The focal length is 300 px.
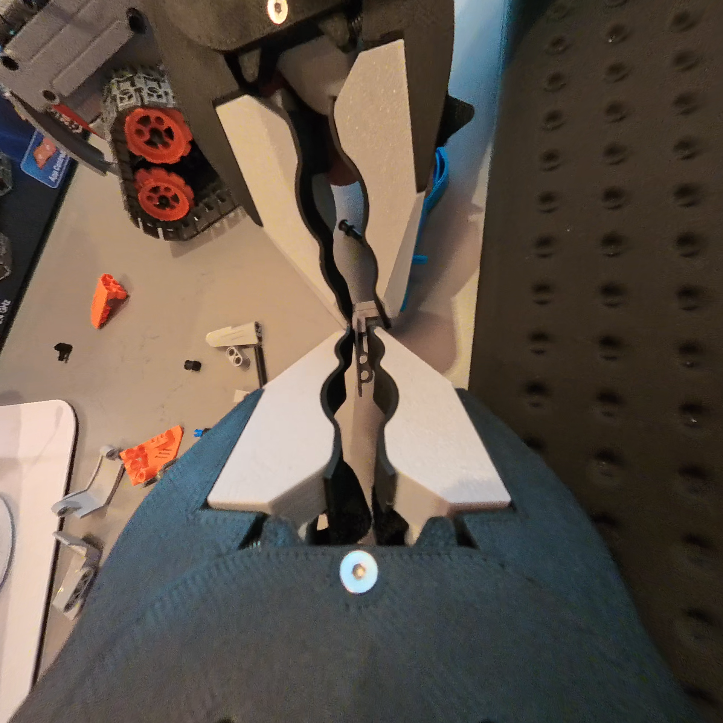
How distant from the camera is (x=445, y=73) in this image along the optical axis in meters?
0.090

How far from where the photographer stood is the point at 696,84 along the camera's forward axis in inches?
4.96

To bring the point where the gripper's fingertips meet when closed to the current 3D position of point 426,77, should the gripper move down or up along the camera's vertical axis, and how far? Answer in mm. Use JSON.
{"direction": "up", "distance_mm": 70}

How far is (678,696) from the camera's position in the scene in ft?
0.132

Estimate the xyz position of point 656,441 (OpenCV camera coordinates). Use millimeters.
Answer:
(103, 28, 106)

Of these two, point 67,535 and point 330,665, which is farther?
point 67,535

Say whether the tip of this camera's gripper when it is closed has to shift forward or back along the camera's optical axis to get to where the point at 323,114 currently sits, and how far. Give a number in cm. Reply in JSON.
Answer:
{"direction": "back", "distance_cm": 2.7}

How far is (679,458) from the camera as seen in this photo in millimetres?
104

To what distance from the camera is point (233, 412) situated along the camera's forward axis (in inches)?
3.39

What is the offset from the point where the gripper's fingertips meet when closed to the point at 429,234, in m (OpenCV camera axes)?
(0.039, -0.057, 0.022)

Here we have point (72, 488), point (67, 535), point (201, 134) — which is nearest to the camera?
point (201, 134)

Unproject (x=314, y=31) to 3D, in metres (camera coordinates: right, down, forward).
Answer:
(-0.015, -0.104, 0.096)

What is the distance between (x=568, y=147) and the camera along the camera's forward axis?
0.451 ft

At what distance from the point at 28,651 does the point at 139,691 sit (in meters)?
0.292

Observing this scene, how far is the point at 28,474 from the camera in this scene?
0.779ft

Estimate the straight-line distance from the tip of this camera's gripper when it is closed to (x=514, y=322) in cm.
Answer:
6.9

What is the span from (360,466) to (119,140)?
23.4cm

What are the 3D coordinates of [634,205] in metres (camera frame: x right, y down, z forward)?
(0.112, -0.064, 0.124)

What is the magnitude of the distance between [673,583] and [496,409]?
7.3 cm

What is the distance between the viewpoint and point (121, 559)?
54mm

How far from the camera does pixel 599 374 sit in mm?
116

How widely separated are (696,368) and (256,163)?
0.576 feet

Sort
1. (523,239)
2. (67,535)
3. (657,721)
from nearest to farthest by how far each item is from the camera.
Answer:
(657,721)
(523,239)
(67,535)

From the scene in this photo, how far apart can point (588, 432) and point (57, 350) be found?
0.369 meters

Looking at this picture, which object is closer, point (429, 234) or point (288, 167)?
point (288, 167)

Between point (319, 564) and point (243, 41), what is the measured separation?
13.9 centimetres
